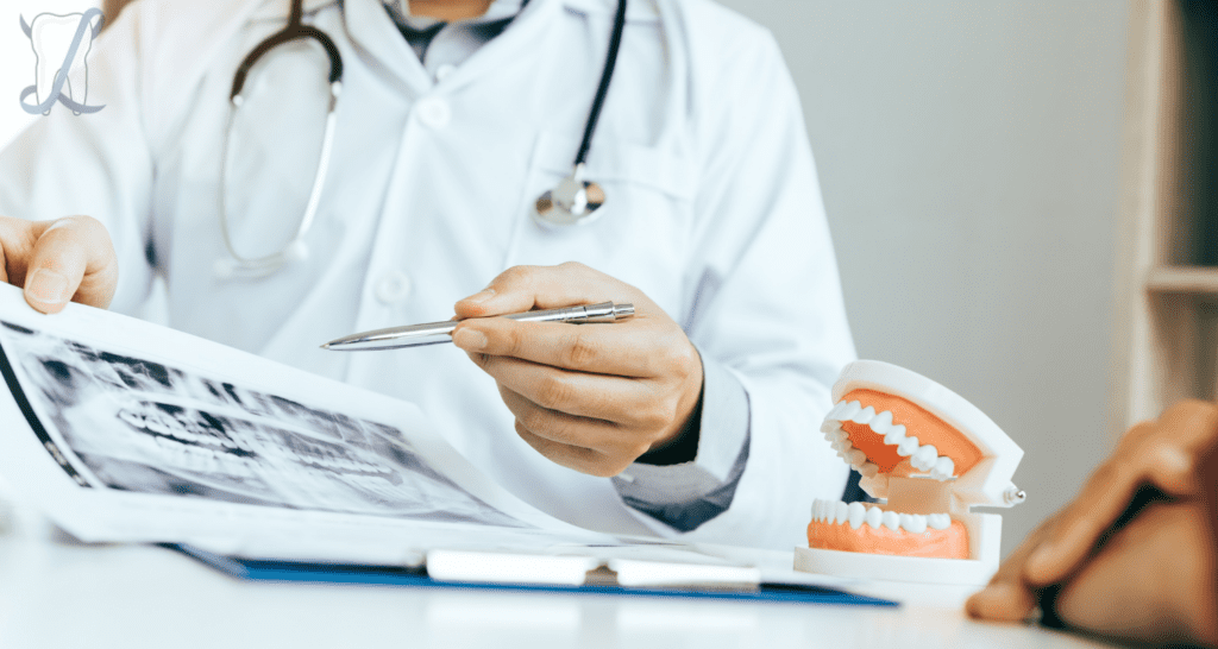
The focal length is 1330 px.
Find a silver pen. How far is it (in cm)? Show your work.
Pixel: (449, 327)
Edge pixels: (321, 346), (633, 307)
Span in pixels = sqrt((633 - 321)**2 + (346 - 307)**2) = 314 px
Real span ~ 13.6 cm
Depth = focal length * real span / span in pixels = 1330 * 13.6 / 314 = 57.6 cm
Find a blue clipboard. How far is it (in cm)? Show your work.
Pixel: (426, 581)
Edge pixels: (170, 544), (896, 605)
Span in pixels = sqrt((896 - 170)**2 + (605 - 544)**2) = 729 px
Real span ~ 24.9 cm
Depth = focal length * real span / span in pixels = 1330 * 24.9 / 729 = 45.4 cm
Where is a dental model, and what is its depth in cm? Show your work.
Pixel: (912, 483)
Edge pixels: (903, 367), (917, 580)
Span in pixels = sqrt((917 - 903)**2 + (580 - 367)**2) = 213 px
Real span ~ 8.9 cm
Depth = focal length * real span / span in pixels = 1330 * 8.9 / 213 = 55.6 cm
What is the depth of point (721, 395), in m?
0.736
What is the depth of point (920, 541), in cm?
55.5
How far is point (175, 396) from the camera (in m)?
0.576
